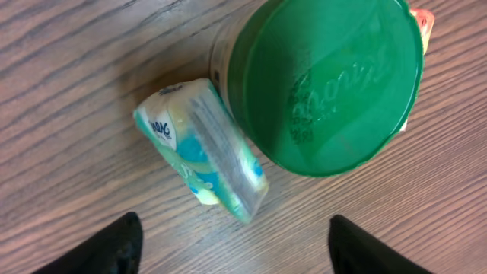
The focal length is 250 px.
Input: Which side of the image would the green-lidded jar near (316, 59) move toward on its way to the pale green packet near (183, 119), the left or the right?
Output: left
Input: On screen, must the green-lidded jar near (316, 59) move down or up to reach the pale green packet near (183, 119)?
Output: down
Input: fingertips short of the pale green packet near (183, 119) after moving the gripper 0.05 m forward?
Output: no
